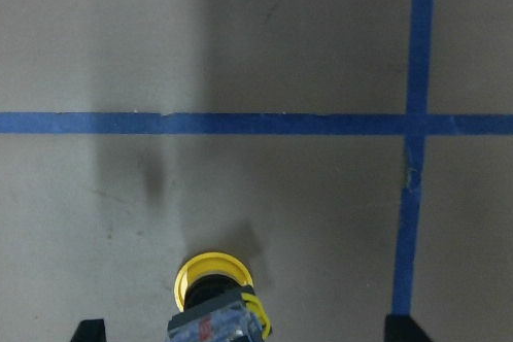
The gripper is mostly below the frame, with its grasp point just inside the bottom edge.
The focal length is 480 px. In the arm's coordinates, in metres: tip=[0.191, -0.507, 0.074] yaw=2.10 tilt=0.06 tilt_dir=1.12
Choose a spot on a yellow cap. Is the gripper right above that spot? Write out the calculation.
Yellow cap: pixel (212, 263)
Going straight down, the gripper lands at: (235, 297)
Error right in the image ~ -0.007 m
Error up in the image ~ -0.006 m (measured in the arm's xy plane; from this camera angle, the point appears above the landing spot)
Image right, in the arm's axes = (cos(yaw), sin(yaw)) = (cos(2.10), sin(2.10)) = (-0.505, 0.863)
Image up, in the arm's axes = (-sin(yaw), cos(yaw)) = (-0.863, -0.505)
Move = error right * image right + error up * image up = -0.007 * (-0.505, 0.863) + (-0.006) * (-0.863, -0.505) = (0.009, -0.003) m
Goal = tip + move = (0.191, -0.507) + (0.009, -0.003) = (0.200, -0.510) m
Distance to move = sqrt(0.009**2 + (-0.003)**2) = 0.009 m
Lined up (within 0.02 m)? 0.009 < 0.02, so yes
